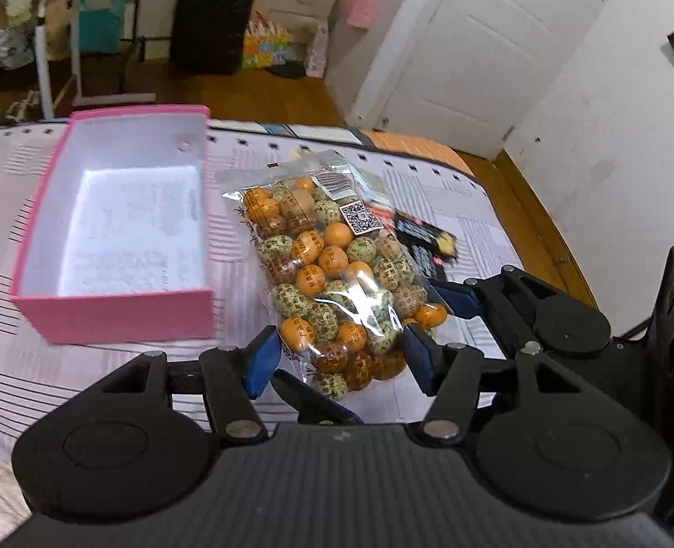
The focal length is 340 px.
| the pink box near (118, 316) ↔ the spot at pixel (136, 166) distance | 279 mm |
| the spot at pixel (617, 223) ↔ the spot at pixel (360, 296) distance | 1596 mm |
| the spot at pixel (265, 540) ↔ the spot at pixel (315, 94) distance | 1752 mm |
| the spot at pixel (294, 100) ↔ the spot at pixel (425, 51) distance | 646 mm |
